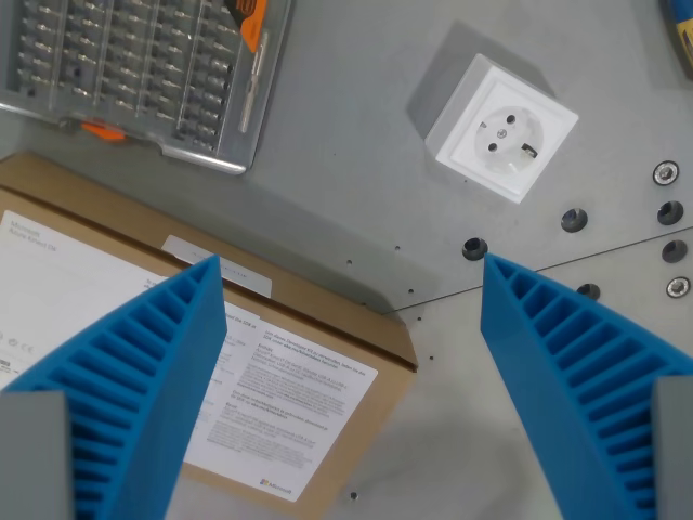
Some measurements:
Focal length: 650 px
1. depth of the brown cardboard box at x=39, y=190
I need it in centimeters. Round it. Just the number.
39
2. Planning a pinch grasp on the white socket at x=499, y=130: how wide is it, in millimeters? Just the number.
71
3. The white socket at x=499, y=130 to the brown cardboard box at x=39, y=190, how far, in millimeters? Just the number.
278
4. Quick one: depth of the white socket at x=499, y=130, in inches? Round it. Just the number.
16
